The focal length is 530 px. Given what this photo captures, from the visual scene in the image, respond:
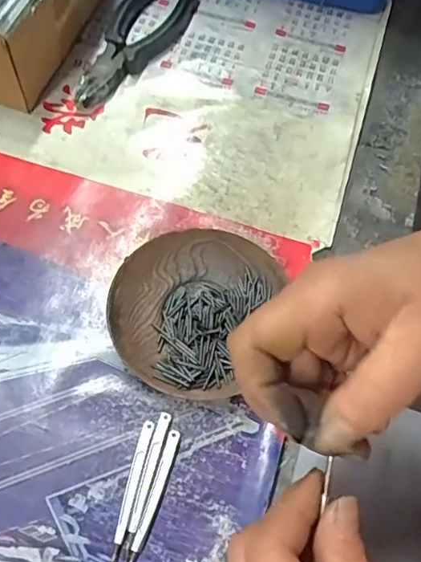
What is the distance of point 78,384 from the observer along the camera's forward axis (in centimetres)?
33.4

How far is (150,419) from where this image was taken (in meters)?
0.327

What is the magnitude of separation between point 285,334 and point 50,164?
268mm

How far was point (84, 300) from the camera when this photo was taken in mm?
358

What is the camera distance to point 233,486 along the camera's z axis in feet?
1.024

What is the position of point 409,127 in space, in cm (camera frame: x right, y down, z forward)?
(16.3, -12.5, 44.5)

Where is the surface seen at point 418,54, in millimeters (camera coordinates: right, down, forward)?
(182, -198, 480)

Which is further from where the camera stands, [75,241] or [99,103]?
[99,103]

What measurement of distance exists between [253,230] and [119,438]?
0.565ft

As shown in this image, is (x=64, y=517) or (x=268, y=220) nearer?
(x=64, y=517)

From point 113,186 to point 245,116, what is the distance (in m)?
0.123

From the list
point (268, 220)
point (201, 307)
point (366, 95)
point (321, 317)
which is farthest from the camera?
point (366, 95)

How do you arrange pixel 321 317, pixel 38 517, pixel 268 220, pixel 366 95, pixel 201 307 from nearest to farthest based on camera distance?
pixel 321 317 < pixel 38 517 < pixel 201 307 < pixel 268 220 < pixel 366 95

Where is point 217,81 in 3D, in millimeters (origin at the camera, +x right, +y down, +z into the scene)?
(6, -165, 451)

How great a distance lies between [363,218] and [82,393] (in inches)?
9.33

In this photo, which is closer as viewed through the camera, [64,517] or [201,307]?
[64,517]

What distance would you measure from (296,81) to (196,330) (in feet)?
0.793

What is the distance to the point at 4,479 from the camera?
1.002 feet

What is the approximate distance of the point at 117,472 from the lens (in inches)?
12.30

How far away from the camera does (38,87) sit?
413 mm

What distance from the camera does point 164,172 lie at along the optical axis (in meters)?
0.407

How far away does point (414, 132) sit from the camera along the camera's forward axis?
17.44 inches

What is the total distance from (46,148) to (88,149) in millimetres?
31
